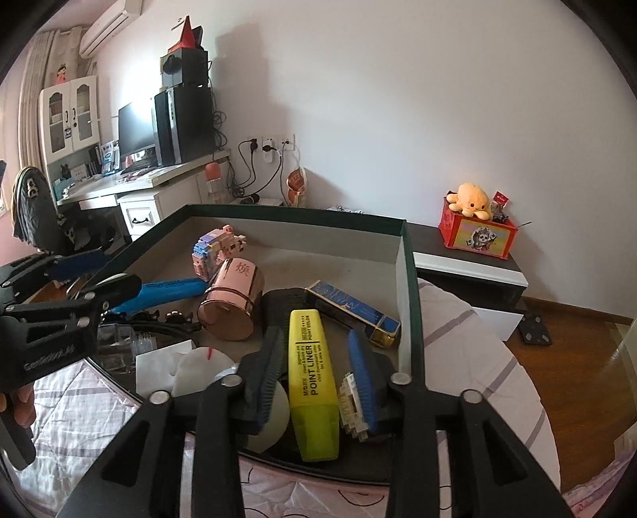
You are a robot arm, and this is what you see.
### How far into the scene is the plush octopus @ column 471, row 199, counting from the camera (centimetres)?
Roughly 78.1 centimetres.

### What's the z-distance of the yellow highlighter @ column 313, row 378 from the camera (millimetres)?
Roughly 125 millimetres.

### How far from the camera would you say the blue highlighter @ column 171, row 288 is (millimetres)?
Roughly 190 millimetres.

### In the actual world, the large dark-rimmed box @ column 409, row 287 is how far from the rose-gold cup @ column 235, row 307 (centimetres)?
Roughly 12.4 centimetres.

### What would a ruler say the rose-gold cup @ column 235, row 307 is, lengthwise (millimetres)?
Roughly 67 millimetres.

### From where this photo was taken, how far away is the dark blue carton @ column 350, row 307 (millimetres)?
Roughly 184 millimetres.

